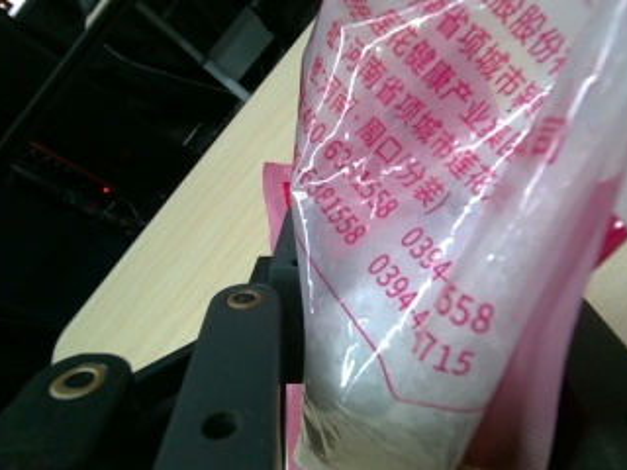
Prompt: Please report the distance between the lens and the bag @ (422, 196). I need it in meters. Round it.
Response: I'd say 0.07 m.

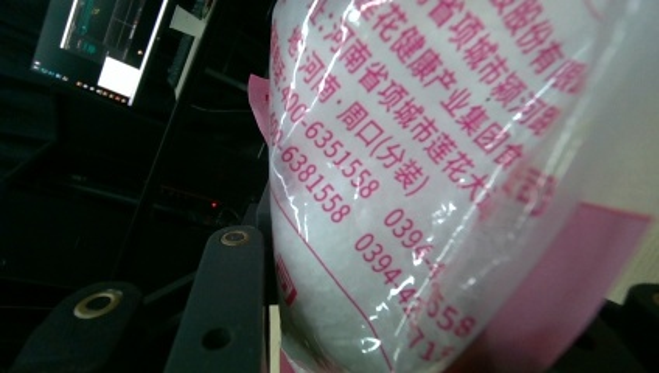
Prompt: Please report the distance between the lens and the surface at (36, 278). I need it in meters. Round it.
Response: I'd say 1.33 m.

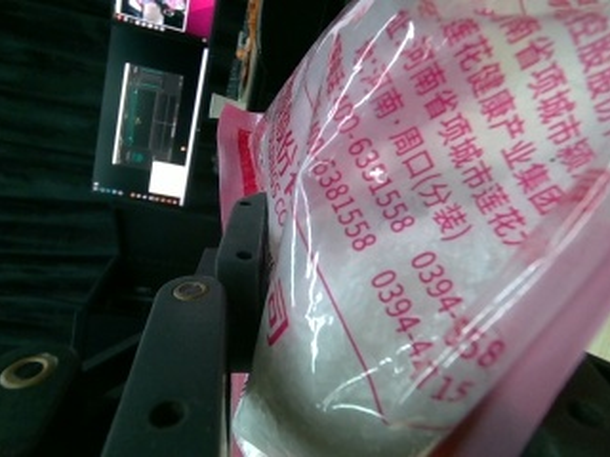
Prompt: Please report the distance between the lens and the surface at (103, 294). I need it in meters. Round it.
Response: I'd say 1.68 m.

